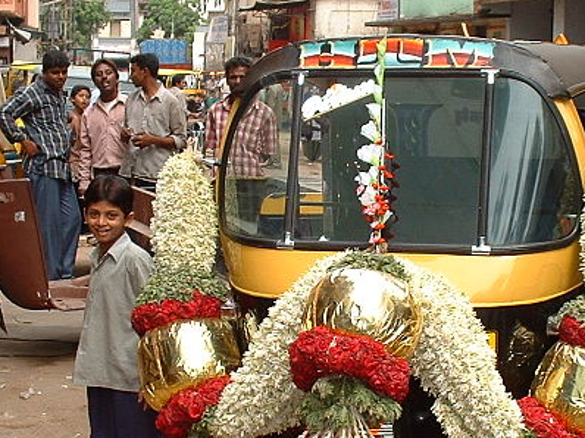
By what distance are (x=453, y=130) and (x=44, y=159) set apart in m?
5.60

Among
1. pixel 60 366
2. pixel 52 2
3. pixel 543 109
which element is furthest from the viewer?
pixel 52 2

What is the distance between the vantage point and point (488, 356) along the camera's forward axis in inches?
174

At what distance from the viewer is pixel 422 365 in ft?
14.4

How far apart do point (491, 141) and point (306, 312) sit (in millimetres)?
1424

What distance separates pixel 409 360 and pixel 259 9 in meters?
43.8

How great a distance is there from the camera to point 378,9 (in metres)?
37.9

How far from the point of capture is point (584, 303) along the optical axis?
16.2ft

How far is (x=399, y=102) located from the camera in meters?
5.36

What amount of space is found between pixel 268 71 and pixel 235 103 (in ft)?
1.13

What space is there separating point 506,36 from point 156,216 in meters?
24.6

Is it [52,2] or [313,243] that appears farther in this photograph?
[52,2]

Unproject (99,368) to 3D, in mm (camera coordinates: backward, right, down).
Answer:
(-5651, -848, 656)

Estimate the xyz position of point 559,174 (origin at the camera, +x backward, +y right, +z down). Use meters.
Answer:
(-5.31, 1.11, -0.19)

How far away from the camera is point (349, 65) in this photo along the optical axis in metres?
5.45

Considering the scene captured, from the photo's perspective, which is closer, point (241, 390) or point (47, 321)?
point (241, 390)

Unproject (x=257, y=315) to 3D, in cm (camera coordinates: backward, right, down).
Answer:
(-515, -14, 39)

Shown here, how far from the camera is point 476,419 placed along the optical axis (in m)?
4.36

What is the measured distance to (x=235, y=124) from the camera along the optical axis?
572 centimetres

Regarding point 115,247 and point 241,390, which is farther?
point 115,247

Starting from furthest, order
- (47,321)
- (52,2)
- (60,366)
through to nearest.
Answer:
(52,2), (47,321), (60,366)

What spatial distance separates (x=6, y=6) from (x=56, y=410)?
43.7 m

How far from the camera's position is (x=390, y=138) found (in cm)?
532
